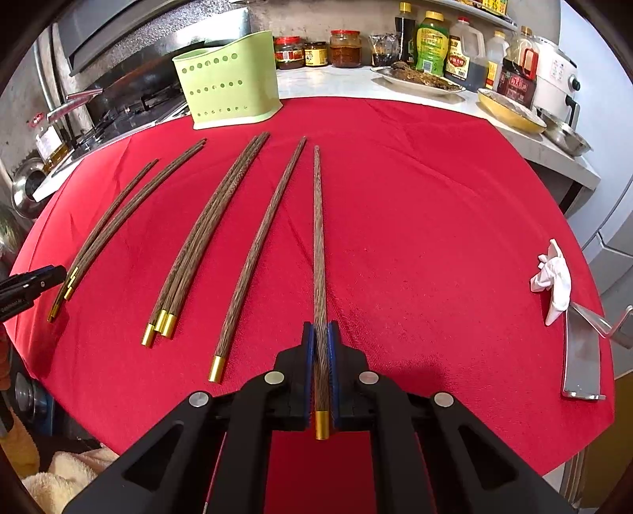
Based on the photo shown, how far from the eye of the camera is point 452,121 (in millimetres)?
291

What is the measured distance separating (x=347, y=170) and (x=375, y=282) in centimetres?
11.9

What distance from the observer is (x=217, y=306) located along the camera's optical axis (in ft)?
0.48

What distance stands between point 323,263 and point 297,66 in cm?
73.2

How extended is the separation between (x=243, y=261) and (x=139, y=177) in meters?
0.24

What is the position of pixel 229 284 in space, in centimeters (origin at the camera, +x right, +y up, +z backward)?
(-6.0, -1.0, -15.4)

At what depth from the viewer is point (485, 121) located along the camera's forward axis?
0.31 metres

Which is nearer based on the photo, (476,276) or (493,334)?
(493,334)

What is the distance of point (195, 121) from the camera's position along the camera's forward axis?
0.30 meters

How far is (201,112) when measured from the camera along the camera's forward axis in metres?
0.29

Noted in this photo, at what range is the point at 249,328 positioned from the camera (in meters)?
0.14

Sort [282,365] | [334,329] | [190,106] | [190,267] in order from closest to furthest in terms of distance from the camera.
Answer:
[282,365], [334,329], [190,267], [190,106]

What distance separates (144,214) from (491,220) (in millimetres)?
337

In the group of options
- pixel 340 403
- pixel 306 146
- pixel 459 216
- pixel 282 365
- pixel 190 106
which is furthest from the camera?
pixel 190 106

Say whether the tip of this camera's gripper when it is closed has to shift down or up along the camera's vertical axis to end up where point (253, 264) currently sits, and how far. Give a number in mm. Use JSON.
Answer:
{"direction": "up", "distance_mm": 40}

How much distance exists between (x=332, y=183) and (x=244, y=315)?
13.2 cm

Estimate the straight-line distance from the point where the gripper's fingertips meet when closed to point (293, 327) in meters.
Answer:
0.02

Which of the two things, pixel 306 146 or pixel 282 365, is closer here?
pixel 282 365

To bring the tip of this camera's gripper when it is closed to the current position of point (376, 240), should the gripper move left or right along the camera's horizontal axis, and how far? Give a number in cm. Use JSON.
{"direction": "right", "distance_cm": 3.9}

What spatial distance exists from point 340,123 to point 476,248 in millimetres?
225

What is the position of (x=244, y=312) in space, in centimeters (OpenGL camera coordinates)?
(-4.6, -2.6, -14.3)

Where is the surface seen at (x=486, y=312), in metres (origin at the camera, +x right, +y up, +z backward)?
(0.111, -0.028, -0.133)

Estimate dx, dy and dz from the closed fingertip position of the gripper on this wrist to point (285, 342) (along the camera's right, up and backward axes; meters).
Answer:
(-0.020, -0.004, -0.003)

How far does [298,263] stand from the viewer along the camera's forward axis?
0.16m

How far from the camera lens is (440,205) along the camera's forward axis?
185 millimetres

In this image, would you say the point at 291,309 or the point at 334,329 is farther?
the point at 291,309

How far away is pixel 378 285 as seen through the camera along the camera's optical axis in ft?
0.49
